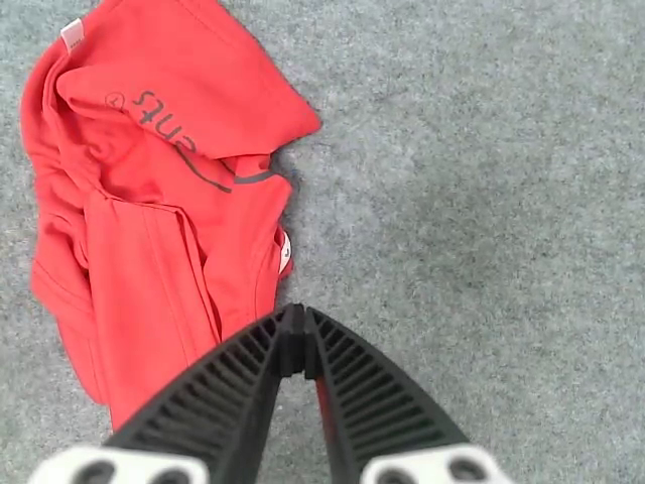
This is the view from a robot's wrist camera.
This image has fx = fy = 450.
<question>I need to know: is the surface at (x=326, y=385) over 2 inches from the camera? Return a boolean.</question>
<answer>true</answer>
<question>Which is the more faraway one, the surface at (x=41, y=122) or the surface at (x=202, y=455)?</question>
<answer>surface at (x=41, y=122)</answer>
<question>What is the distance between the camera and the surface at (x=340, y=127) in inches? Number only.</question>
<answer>11.6</answer>
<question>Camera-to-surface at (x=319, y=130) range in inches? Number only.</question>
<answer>11.5</answer>
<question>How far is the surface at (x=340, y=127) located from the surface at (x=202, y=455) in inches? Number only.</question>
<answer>9.6</answer>
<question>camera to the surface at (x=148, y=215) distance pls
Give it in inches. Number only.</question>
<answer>9.8</answer>
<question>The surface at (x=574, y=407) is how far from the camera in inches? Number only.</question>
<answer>11.3</answer>
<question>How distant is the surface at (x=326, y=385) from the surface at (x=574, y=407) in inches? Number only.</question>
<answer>9.9</answer>
